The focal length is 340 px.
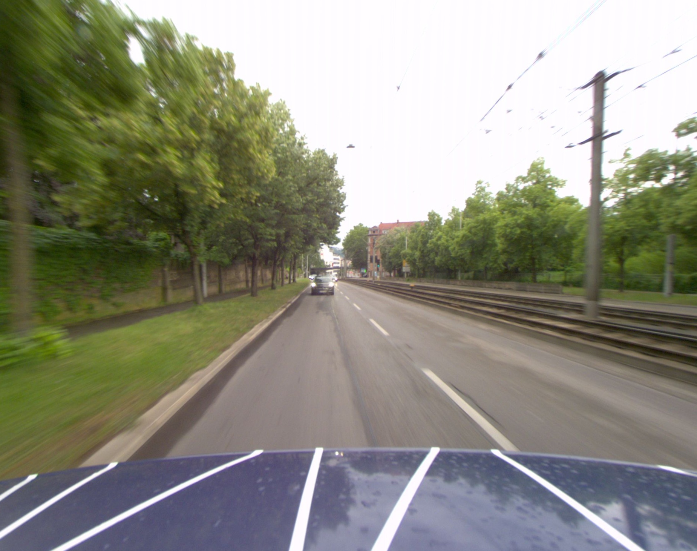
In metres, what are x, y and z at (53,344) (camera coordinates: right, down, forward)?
(-4.34, 1.01, 4.65)

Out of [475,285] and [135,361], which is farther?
[475,285]

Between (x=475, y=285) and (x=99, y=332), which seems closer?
(x=99, y=332)

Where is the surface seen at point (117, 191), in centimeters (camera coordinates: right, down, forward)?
(-642, -230, 894)

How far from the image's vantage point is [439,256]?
58314mm

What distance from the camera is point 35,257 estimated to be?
809cm

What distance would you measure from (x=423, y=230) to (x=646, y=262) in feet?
121

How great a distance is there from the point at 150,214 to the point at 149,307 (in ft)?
17.3

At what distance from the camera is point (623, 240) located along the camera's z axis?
1000 inches

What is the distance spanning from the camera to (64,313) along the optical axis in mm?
9223

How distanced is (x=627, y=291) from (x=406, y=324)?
2610 centimetres

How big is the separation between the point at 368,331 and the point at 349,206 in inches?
491

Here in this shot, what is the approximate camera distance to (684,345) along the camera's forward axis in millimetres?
8154

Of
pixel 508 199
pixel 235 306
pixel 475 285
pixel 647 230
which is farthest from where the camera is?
pixel 475 285

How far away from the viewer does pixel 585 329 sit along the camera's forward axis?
991 centimetres

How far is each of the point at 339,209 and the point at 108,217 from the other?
1081 centimetres

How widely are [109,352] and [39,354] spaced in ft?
4.55

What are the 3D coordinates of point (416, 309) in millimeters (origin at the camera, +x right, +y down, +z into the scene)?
(2876, 1502, 15421)

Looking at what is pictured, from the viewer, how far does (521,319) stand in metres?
12.4

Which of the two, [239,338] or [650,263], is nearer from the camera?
[239,338]

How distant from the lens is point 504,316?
13429mm

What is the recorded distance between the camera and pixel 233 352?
6.87 meters

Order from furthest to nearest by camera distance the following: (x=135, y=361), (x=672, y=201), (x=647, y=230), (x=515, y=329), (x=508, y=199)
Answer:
(x=508, y=199), (x=647, y=230), (x=672, y=201), (x=515, y=329), (x=135, y=361)
